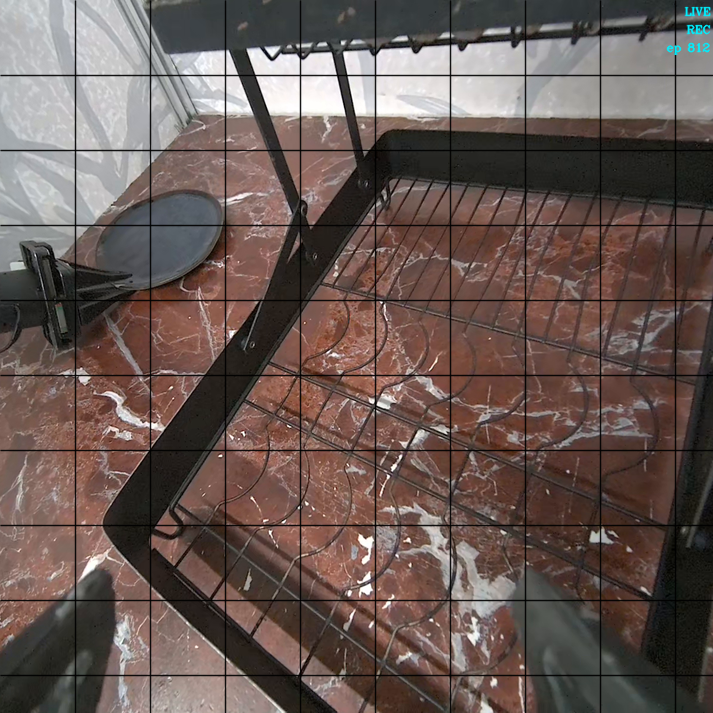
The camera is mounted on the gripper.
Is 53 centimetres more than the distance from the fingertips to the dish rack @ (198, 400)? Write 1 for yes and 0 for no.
1
